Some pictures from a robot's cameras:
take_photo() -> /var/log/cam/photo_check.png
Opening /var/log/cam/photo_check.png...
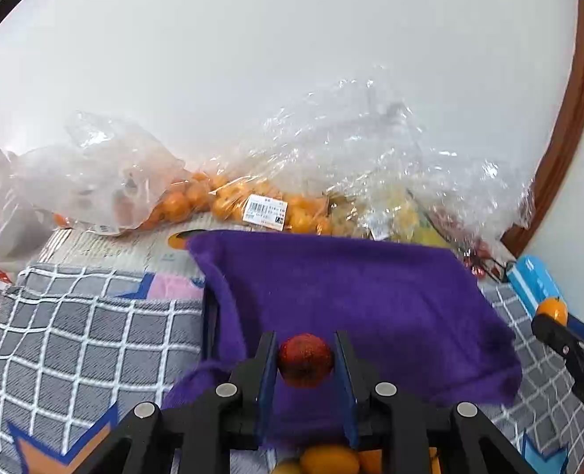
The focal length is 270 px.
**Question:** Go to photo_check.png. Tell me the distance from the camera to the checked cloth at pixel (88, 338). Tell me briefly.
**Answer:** Maybe 18.4 cm.

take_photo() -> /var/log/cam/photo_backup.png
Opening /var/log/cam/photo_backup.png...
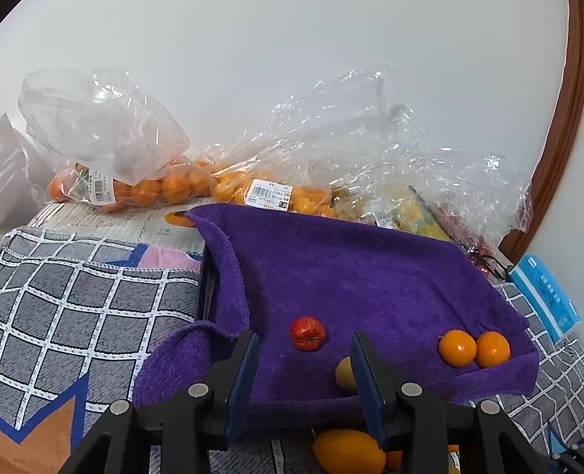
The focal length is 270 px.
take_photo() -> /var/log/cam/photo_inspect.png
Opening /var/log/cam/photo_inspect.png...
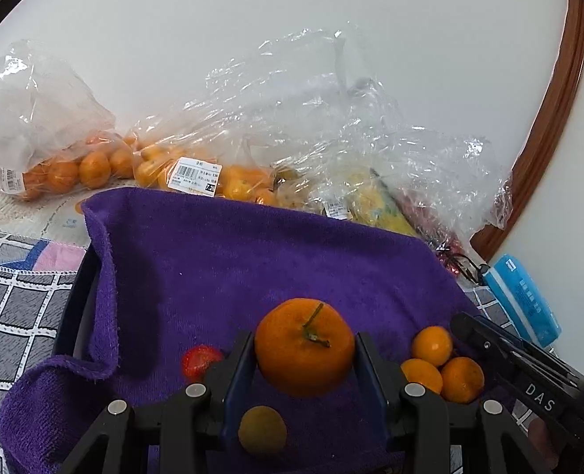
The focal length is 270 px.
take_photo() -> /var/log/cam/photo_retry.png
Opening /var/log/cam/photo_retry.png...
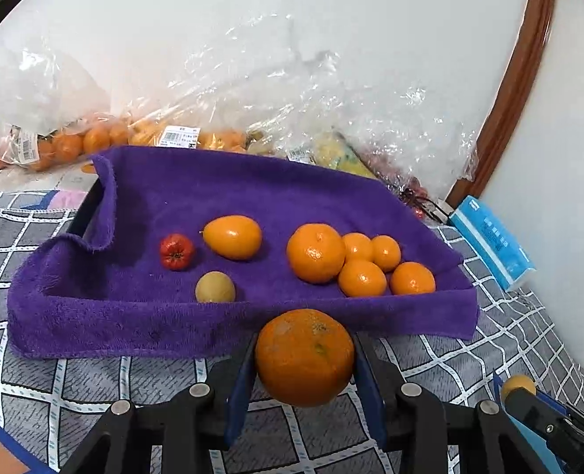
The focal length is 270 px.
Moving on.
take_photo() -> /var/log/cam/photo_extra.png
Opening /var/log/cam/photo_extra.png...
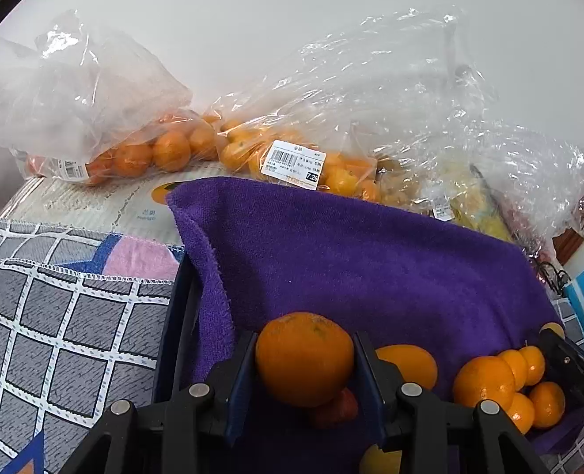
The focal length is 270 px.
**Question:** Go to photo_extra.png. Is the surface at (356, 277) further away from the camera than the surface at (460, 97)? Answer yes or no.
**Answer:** no

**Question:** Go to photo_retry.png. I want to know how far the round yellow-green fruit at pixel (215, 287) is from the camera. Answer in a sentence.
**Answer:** I'd estimate 14.8 cm.

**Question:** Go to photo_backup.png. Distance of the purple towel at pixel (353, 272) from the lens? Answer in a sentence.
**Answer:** Its depth is about 28.0 cm.

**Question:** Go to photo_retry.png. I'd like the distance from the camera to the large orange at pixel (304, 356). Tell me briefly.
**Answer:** Somewhere near 9.0 cm.

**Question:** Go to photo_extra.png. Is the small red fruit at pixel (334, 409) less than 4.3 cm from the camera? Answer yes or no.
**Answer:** no

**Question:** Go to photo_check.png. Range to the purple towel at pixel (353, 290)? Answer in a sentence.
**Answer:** It's roughly 29.8 cm from the lens.

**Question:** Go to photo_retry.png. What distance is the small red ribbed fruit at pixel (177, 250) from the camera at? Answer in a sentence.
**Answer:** It's roughly 16.6 cm from the lens.

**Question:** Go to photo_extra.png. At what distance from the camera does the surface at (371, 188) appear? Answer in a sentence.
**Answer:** The surface at (371, 188) sits about 25.5 cm away.

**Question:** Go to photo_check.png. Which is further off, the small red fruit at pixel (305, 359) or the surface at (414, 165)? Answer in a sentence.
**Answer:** My answer is the surface at (414, 165).

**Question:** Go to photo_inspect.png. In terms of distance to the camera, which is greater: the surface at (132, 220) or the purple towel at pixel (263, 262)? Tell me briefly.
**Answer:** The purple towel at pixel (263, 262), by depth.

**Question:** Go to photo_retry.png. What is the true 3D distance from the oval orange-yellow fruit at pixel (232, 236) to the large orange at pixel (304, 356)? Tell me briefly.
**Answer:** Roughly 11.5 cm in a straight line.

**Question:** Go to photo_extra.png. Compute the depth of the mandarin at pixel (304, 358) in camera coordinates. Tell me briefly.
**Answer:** Approximately 9.1 cm.

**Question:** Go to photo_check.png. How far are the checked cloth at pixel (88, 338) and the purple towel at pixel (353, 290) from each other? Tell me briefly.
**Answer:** Estimated: 28.4 cm.

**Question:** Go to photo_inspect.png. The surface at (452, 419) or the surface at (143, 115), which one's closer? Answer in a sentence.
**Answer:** The surface at (452, 419) is in front.

